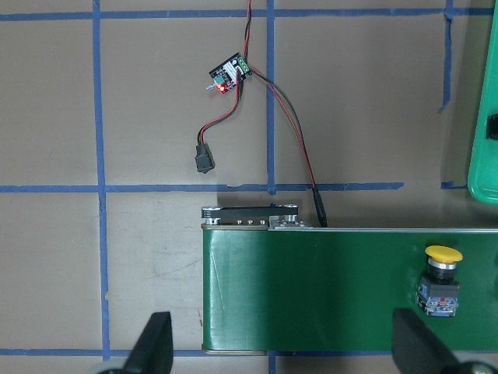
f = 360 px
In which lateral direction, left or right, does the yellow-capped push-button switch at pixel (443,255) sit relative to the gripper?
I'm going with right.

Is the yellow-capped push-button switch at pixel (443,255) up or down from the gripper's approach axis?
Move the gripper down.

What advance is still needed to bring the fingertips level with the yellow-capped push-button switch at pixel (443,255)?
0.256 metres in the pointing direction.

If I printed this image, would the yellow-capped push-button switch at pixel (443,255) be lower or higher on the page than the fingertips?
In the image, the yellow-capped push-button switch at pixel (443,255) appears higher than the fingertips.

